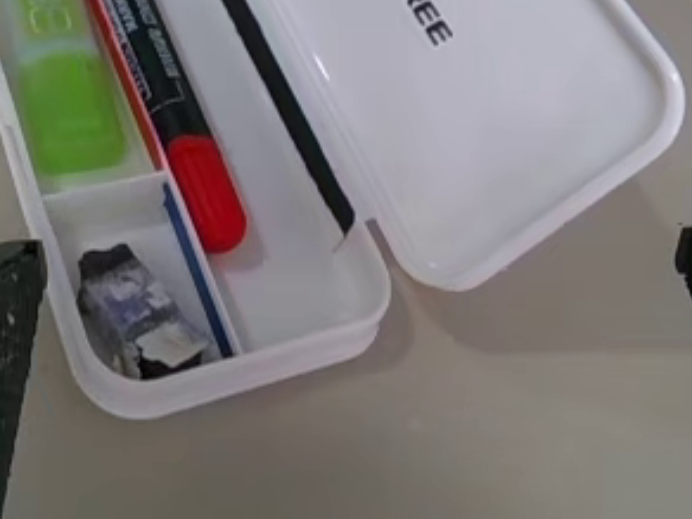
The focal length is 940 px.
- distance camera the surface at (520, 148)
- approximately 24.6 cm
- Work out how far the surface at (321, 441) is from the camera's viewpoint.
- approximately 25.0 cm
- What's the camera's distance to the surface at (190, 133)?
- approximately 26.7 cm
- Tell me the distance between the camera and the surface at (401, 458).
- approximately 25.2 cm
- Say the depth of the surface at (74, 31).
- approximately 28.3 cm
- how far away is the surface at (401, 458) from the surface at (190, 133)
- approximately 10.7 cm
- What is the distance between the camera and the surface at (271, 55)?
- approximately 30.4 cm
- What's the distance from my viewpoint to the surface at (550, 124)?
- approximately 24.1 cm
